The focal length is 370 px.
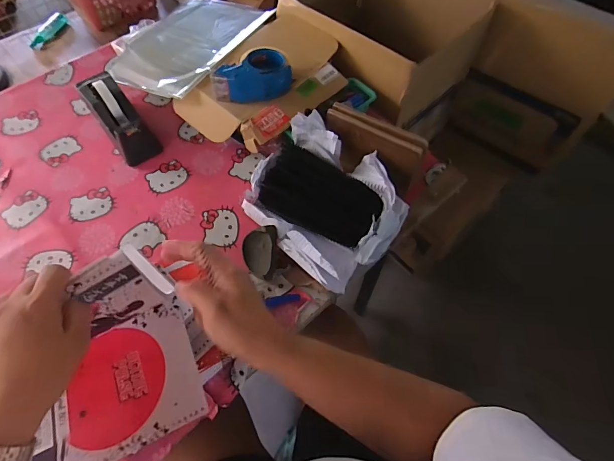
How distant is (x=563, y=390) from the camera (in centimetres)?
95.6

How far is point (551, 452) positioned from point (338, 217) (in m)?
0.452

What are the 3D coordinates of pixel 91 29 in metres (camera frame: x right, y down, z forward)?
(-0.925, -0.863, 1.509)

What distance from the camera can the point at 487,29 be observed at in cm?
89.2

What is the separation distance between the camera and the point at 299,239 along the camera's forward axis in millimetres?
613

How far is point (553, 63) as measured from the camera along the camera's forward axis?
0.946m

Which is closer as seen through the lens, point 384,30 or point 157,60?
point 157,60

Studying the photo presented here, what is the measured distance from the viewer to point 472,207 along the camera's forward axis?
1.181 m

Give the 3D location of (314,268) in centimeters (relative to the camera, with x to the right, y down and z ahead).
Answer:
(1.2, 6.0, 60.0)

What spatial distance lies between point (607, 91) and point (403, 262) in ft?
2.400

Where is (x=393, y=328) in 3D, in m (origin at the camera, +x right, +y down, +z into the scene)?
(0.341, 0.385, 1.487)

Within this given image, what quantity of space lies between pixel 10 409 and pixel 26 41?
5.720ft

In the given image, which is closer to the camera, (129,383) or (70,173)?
(129,383)

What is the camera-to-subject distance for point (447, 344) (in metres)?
1.305

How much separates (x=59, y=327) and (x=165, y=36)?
0.818 m

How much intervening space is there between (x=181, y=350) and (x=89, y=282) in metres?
0.140

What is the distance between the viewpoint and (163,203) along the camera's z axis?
0.717 metres

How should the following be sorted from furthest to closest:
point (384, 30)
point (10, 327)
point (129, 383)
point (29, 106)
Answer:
point (384, 30) → point (29, 106) → point (129, 383) → point (10, 327)

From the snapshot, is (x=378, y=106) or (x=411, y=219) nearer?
(x=411, y=219)

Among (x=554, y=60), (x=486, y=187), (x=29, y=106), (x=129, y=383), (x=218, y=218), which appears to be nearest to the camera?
(x=129, y=383)

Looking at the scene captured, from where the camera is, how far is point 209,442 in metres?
0.568

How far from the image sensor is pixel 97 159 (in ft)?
2.507

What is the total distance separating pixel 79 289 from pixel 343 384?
25.9 cm
